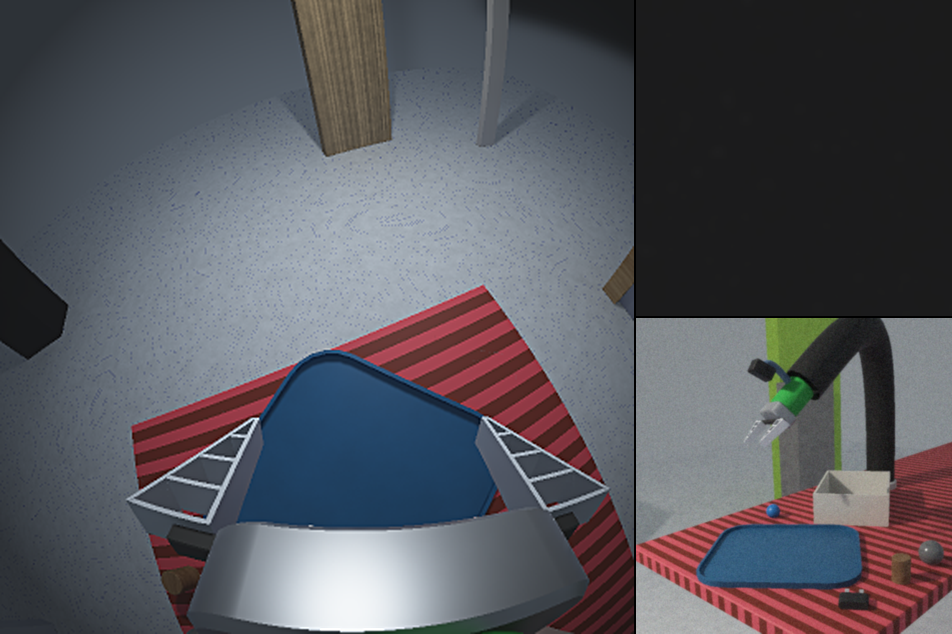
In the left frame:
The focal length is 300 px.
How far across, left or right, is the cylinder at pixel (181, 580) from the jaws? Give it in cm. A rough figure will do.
Should be 19 centimeters left.
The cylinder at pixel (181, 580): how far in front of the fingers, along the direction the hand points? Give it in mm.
About 17 millimeters along the axis.
